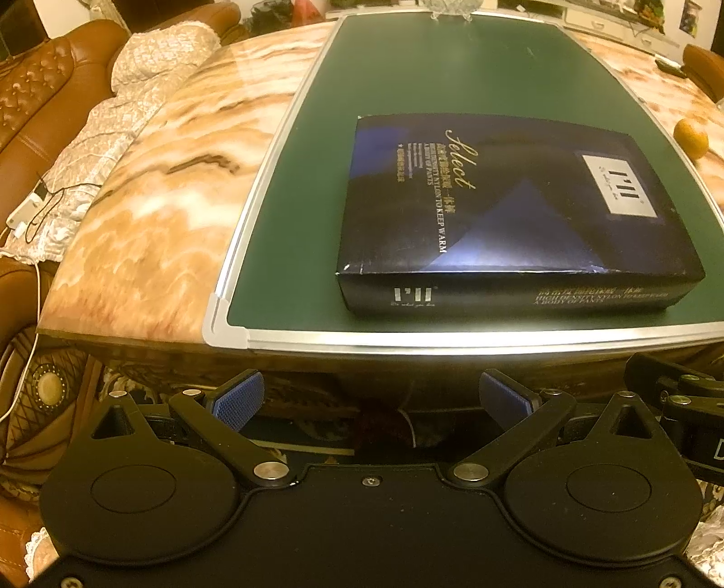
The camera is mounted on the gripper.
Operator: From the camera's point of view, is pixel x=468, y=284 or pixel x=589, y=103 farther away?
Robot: pixel x=589, y=103
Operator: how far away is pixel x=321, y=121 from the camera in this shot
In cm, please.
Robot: 36.9
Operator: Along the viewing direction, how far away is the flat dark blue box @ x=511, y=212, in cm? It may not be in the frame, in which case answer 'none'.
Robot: 19.4
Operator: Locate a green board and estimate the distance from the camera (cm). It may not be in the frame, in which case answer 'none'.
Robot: x=398, y=76, 41.3 centimetres
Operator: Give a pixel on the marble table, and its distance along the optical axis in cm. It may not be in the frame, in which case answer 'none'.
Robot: x=158, y=190, 37.1 centimetres
